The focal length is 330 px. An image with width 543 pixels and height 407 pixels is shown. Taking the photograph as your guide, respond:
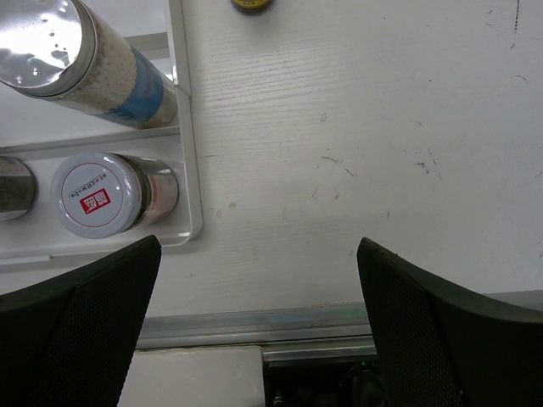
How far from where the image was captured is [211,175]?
32.2 centimetres

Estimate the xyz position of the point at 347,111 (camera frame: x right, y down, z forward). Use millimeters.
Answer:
(71, -91, 310)

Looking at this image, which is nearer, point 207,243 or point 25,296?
point 25,296

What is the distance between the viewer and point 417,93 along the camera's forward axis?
0.999 ft

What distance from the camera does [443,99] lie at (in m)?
0.304

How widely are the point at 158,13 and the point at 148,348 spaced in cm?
33.0

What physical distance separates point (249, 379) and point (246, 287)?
9.3 cm

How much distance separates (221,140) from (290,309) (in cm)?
17.9

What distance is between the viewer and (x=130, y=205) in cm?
22.7

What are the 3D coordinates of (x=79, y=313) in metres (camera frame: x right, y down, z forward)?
(-0.051, 0.028, 0.087)

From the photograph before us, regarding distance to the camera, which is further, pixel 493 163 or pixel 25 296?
pixel 493 163

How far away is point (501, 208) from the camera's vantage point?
0.308m

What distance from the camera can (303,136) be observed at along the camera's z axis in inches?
12.37

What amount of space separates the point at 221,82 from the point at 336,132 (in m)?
0.118

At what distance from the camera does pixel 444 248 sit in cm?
31.5

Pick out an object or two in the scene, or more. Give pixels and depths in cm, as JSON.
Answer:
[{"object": "metal rail", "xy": [254, 322], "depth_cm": 33.3}, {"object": "red-marked jar", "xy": [95, 194], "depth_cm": 22.8}]

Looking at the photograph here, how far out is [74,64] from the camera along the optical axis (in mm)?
167
